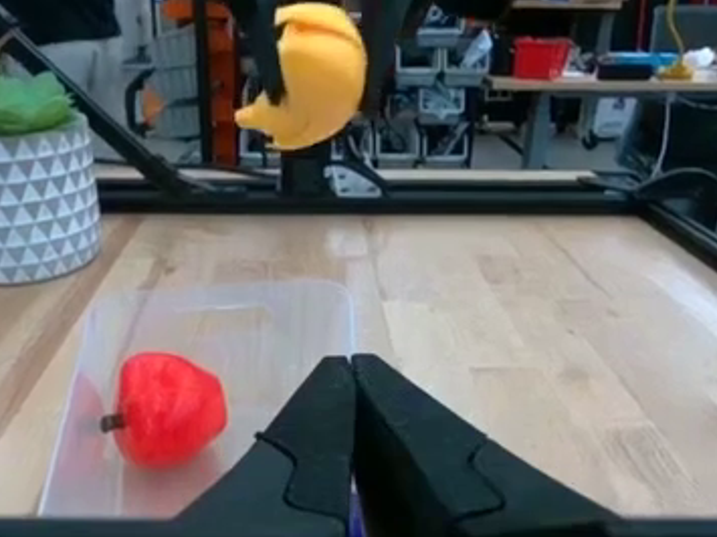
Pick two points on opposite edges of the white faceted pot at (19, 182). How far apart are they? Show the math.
Physical span ≈ 12.3 cm
Opposite edges: (10, 138), (24, 281)
Apparent span = √((24 - 10)² + (281 - 138)²) = 144 px
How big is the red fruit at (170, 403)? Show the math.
Physical span ≈ 5.7 cm
Opposite edges: (147, 466), (186, 360)
Apparent span = √((186 - 147)² + (466 - 360)²) = 113 px
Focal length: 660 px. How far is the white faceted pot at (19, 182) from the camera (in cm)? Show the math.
Depth = focal length · physical span / apparent span = 660 · 12.3 / 144 = 56.4 cm
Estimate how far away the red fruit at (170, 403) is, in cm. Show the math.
Depth = focal length · physical span / apparent span = 660 · 5.7 / 113 = 33.3 cm
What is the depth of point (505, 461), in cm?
6.8
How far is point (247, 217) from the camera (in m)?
0.725
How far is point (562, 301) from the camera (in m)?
0.533
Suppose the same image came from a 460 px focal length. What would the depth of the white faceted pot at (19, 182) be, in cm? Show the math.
Depth = focal length · physical span / apparent span = 460 · 12.3 / 144 = 39.3 cm
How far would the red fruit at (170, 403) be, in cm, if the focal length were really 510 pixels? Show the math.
Depth = focal length · physical span / apparent span = 510 · 5.7 / 113 = 25.7 cm
